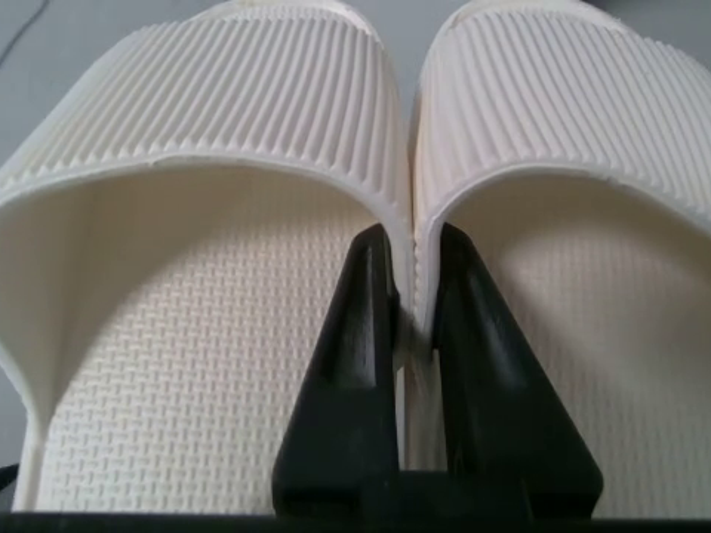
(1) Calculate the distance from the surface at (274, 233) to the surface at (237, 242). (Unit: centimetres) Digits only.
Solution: 1.1
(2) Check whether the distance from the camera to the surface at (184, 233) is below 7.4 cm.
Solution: no
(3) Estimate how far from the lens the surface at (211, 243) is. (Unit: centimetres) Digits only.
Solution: 13.8
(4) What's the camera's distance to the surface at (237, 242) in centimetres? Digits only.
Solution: 13.7
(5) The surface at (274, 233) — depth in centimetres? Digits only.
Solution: 13.6
